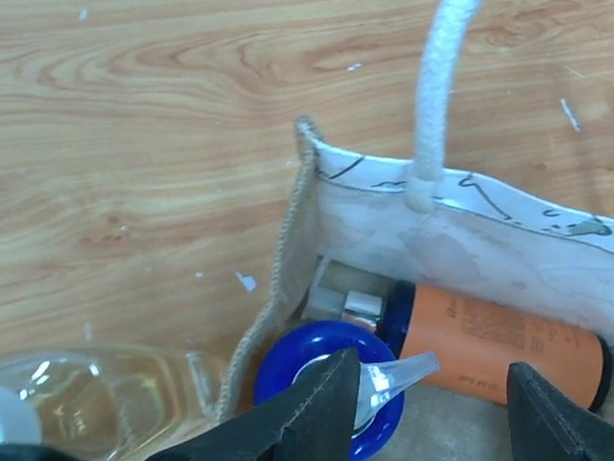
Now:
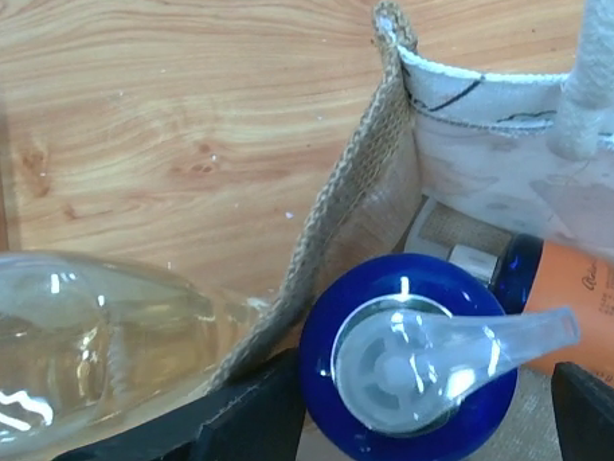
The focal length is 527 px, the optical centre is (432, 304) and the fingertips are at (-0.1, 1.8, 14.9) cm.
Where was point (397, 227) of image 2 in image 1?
[306, 280]
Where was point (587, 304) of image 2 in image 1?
[452, 328]
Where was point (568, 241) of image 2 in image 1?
[430, 281]
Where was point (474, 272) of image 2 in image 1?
[366, 311]
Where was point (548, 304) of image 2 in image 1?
[424, 331]
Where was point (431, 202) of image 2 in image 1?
[328, 256]
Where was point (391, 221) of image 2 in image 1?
[303, 275]
